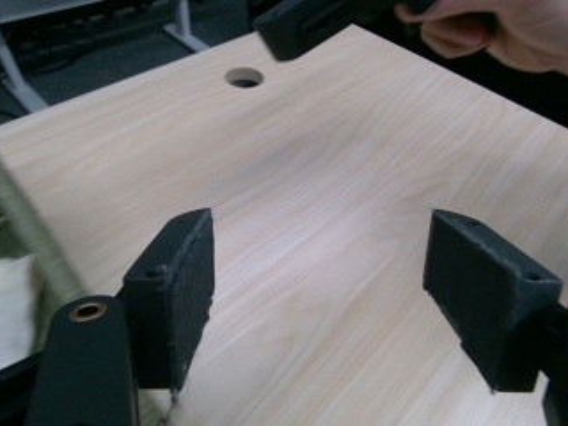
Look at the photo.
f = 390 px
the point at (261, 187) z distance from camera	37.5 centimetres
nearer of the point at (405, 174) and the point at (290, 366)	The point at (290, 366)
measured depth of the point at (203, 38)	191.0 centimetres
estimated depth of the point at (322, 313)	29.5 centimetres
